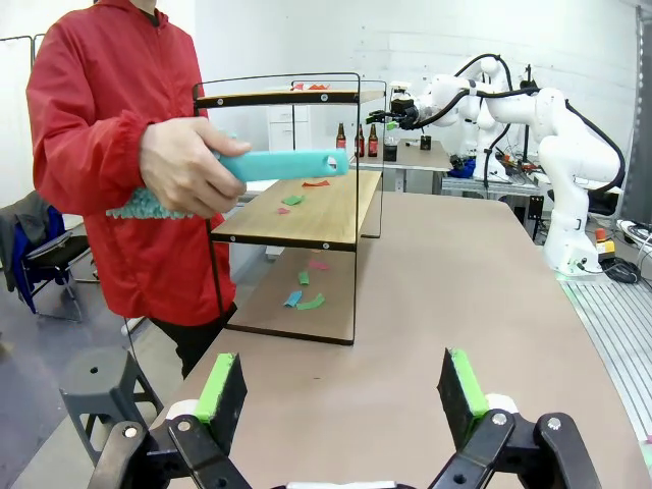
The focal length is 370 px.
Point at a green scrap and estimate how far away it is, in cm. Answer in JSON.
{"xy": [318, 301], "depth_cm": 62.9}
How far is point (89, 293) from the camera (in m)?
2.21
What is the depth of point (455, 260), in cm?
76.3
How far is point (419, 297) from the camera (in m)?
0.63
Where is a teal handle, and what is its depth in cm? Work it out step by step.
Location: (307, 163)
Opposite edges: (225, 167), (348, 164)
Size in the image = √((348 - 225)² + (167 - 164)²) = 123 px
Real size ≈ 12.1 cm
Distance from the camera = focal length · real size / size in the image = 370 · 12.1 / 123 = 36.4 cm
